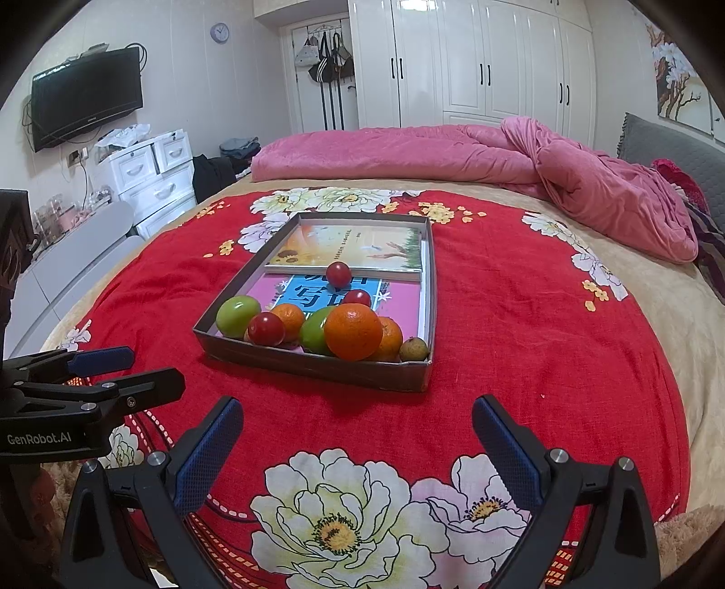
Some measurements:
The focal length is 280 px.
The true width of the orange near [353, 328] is 41 mm.
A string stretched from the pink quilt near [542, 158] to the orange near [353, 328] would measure 677 mm.
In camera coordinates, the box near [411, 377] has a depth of 208 mm.
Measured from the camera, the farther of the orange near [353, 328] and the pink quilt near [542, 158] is the pink quilt.
